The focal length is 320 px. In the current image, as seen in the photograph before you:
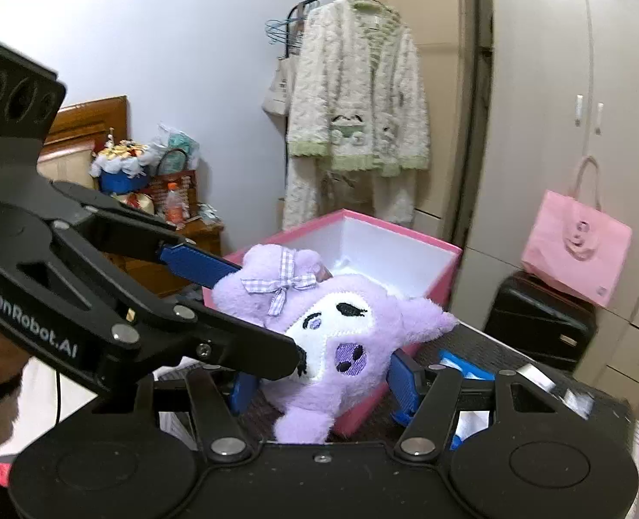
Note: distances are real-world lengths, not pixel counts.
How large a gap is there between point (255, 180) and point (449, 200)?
93.4 cm

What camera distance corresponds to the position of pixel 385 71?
981 mm

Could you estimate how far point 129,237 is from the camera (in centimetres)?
14.7

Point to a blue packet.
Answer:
(464,368)

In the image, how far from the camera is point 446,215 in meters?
1.263

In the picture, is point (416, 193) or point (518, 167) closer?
point (518, 167)

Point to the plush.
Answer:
(327, 327)

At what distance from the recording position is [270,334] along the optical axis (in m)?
0.112

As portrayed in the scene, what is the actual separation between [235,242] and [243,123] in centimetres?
61.0

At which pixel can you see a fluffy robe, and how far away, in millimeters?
(352, 98), 947 millimeters

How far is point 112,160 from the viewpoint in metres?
0.929

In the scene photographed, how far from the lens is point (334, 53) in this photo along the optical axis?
0.860m

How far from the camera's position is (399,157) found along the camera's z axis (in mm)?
1132

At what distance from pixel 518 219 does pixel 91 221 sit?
1118mm

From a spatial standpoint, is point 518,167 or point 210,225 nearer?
point 518,167

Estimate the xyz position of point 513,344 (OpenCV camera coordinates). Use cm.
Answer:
(58.7, 24.8, 81.6)

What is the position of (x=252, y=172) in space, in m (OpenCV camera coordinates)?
(-0.333, -0.438, 1.540)

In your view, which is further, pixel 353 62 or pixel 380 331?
pixel 353 62

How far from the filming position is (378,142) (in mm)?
1066

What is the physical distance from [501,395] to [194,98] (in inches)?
58.98
